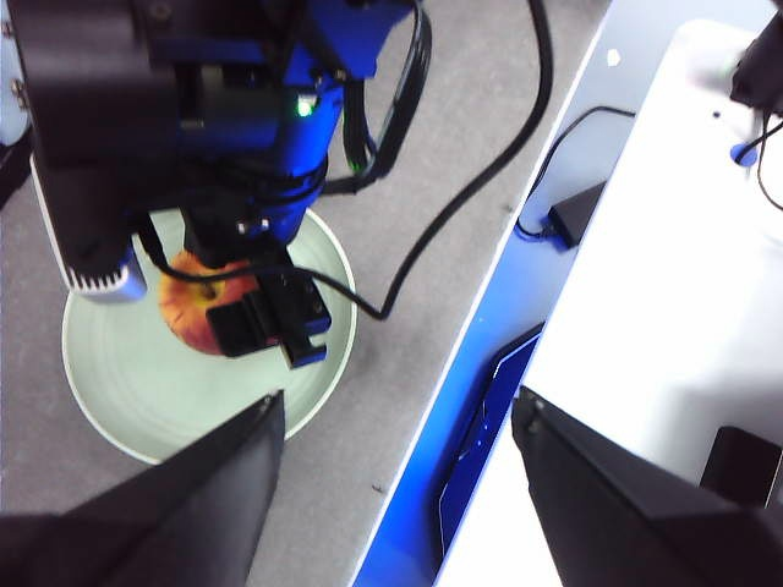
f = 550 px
To avoid the apple located at <184, 302>, the gripper should sidestep right.
The vertical direction in the picture that takes the apple located at <184, 302> to the green plate located at <153, 394> is down.
Direction to move the gripper sideways, away from the green plate located at <153, 394>: right.
